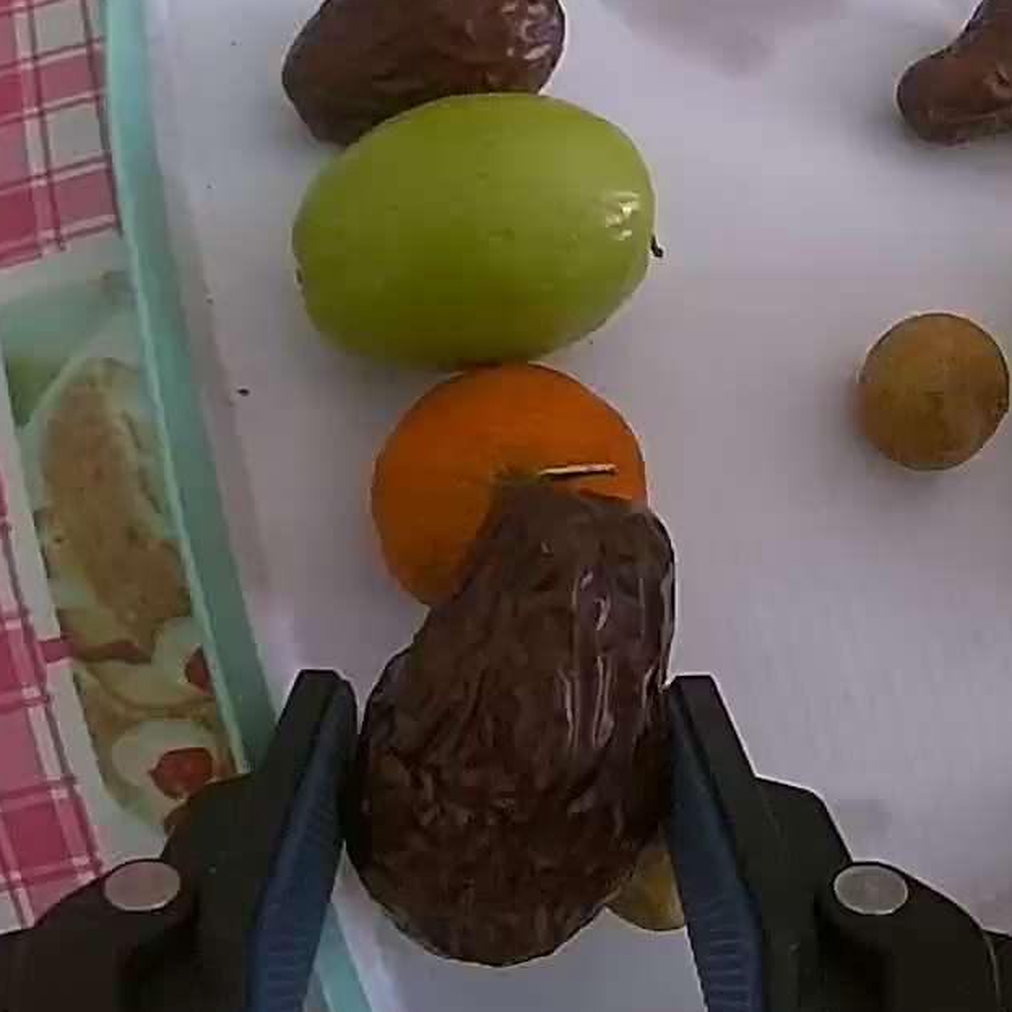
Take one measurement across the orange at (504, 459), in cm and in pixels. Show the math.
Real size ≈ 3.5 cm
Opposite edges: (372, 523), (613, 408)
Size in the image = √((613 − 372)² + (523 − 408)²) = 267 px
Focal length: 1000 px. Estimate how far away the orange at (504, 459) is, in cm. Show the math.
Distance = focal length × real size ÷ size in the image = 1000 × 3.5 ÷ 267 = 13.1 cm
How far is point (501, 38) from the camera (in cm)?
14.2
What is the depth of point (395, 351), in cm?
13.5
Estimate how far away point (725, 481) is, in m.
0.16
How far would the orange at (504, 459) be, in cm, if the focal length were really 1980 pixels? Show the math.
Distance = focal length × real size ÷ size in the image = 1980 × 3.5 ÷ 267 = 26.0 cm
